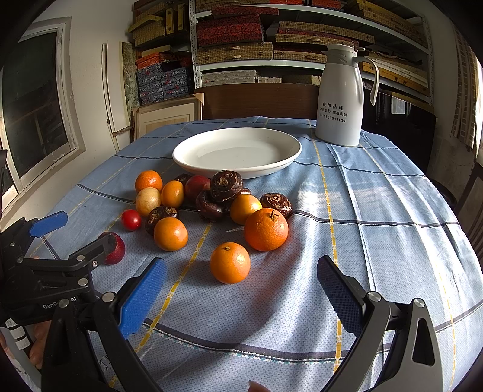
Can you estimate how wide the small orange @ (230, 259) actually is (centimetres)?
3.5
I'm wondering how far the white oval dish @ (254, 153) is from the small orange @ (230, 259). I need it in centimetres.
29.0
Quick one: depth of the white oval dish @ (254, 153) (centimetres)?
39.0
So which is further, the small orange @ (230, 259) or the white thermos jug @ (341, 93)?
white thermos jug
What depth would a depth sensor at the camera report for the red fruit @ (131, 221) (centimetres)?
21.4
